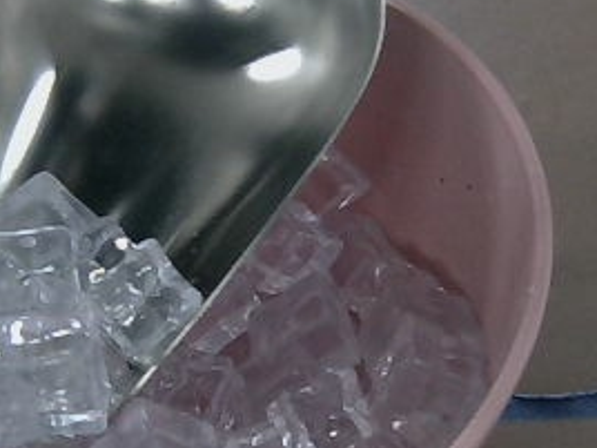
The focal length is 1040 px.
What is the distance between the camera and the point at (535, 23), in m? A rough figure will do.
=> 0.42 metres.
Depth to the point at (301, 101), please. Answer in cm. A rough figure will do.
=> 25 centimetres.
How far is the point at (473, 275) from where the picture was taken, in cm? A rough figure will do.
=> 26 centimetres.
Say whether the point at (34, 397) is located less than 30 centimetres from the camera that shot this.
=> Yes.
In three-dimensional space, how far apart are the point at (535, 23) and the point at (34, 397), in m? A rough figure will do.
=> 0.27 metres.
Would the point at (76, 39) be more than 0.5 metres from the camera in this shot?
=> No.
